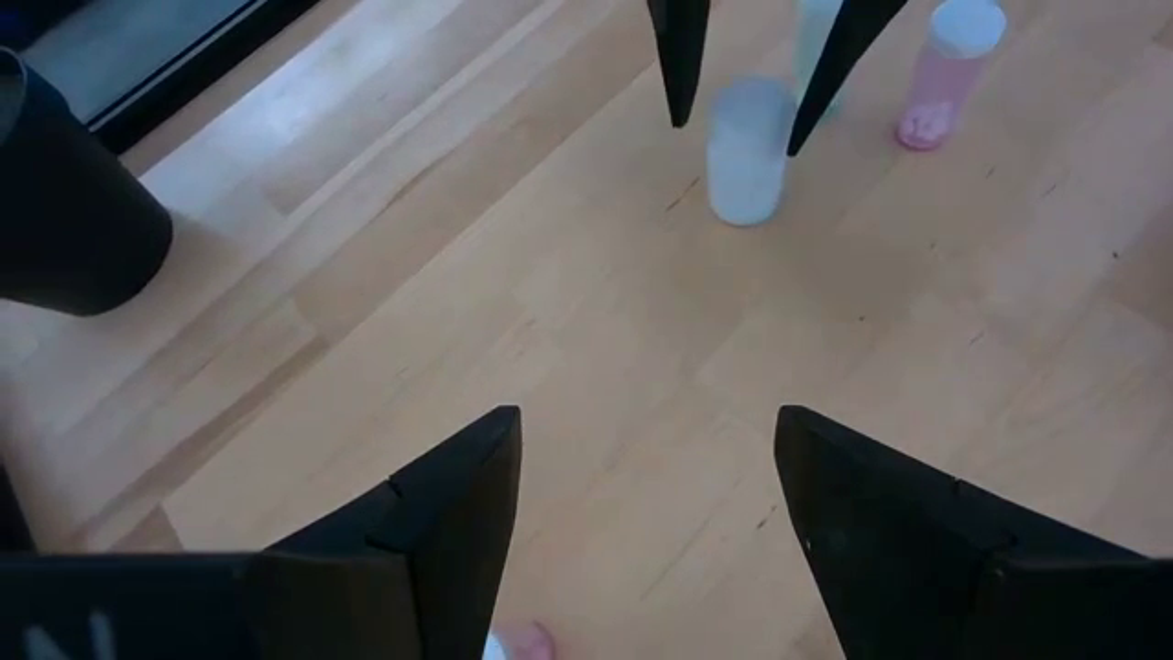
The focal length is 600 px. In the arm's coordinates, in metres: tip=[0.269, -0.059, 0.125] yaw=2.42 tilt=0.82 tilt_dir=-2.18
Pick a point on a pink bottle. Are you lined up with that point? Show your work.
Pink bottle: at (966, 26)
Spot straight below the gripper: (662, 539)
Gap right in the picture ≈ 0.128 m
Gap up in the picture ≈ 0.177 m
Picture right, in the arm's axes = (cos(yaw), sin(yaw)) = (cos(2.42), sin(2.42)) = (-0.751, 0.661)
Picture up, in the arm's axes = (-sin(yaw), cos(yaw)) = (-0.661, -0.751)
Move = gap right · picture right + gap up · picture up = 0.128 · (-0.751, 0.661) + 0.177 · (-0.661, -0.751) = (-0.213, -0.048) m
Goal = tip + move = (0.269, -0.059) + (-0.213, -0.048) = (0.056, -0.107) m
Distance to move = √((-0.213)² + (-0.048)²) = 0.218 m
Lined up (within 0.02 m)? 0.218 ≥ 0.02, so no
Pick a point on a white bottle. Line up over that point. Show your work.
White bottle: at (756, 107)
Spot straight below the gripper: (662, 539)
Gap right in the picture ≈ 0.047 m
Gap up in the picture ≈ 0.153 m
Picture right, in the arm's axes = (cos(yaw), sin(yaw)) = (cos(2.42), sin(2.42)) = (-0.751, 0.661)
Picture up, in the arm's axes = (-sin(yaw), cos(yaw)) = (-0.661, -0.751)
Move = gap right · picture right + gap up · picture up = 0.047 · (-0.751, 0.661) + 0.153 · (-0.661, -0.751) = (-0.136, -0.084) m
Goal = tip + move = (0.269, -0.059) + (-0.136, -0.084) = (0.133, -0.143) m
Distance to move = √((-0.136)² + (-0.084)²) = 0.160 m
Lined up already (within 0.02 m)? 0.160 ≥ 0.02, so no
